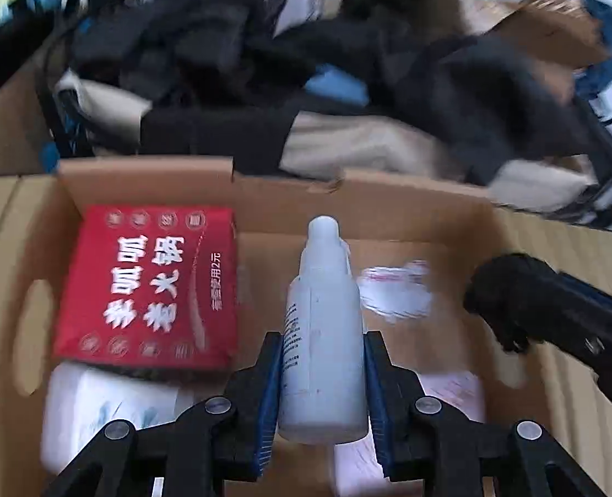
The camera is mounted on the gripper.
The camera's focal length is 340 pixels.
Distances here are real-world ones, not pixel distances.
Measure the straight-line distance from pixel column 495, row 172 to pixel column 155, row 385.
35.0 cm
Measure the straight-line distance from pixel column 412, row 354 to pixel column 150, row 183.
20.6 cm
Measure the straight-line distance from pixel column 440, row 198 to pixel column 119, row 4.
45.5 cm
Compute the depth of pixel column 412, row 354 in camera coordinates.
22.0 cm
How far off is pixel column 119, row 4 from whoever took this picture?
30.9 cm
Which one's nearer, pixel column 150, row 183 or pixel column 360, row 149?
pixel column 150, row 183
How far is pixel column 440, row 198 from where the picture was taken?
22.6 cm
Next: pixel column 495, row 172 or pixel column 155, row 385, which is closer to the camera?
pixel column 155, row 385
